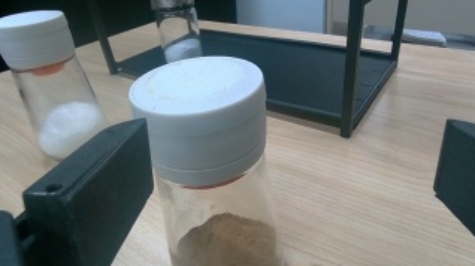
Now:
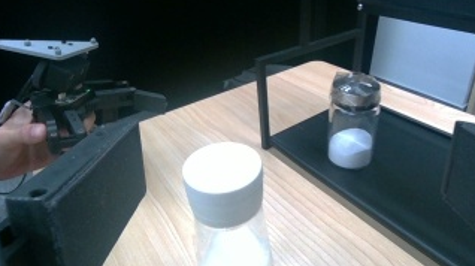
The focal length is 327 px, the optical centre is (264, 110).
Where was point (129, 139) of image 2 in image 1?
on the gripper
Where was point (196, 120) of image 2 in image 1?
hidden
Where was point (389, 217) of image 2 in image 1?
hidden
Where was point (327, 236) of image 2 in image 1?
hidden
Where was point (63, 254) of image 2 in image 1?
on the gripper
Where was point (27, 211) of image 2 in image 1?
on the gripper
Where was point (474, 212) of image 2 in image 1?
on the gripper
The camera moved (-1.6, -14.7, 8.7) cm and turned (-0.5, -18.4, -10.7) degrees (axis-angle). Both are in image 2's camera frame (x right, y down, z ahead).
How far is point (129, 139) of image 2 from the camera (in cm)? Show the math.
Same point in image 1: it moves with the camera, so can't triangulate
Depth by eye ~ 8.7 cm
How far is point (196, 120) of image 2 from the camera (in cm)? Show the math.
Same point in image 1: hidden, so can't triangulate
Depth by eye ~ 62.6 cm
